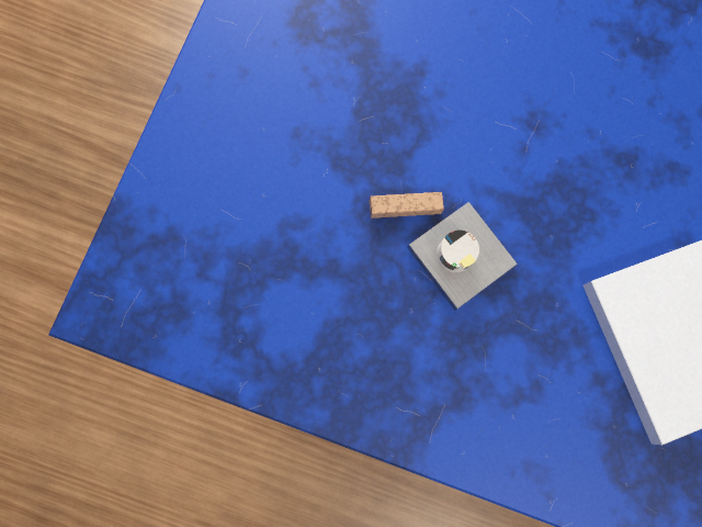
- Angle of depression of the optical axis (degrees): 77
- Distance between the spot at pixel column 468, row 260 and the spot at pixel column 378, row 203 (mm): 93
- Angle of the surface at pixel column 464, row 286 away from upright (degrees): 90
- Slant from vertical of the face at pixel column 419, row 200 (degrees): 90
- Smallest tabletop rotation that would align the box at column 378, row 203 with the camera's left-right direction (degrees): 5
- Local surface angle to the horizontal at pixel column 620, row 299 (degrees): 0
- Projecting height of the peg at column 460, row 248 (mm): 22
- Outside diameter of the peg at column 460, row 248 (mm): 33
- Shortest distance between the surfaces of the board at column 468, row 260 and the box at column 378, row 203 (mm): 7
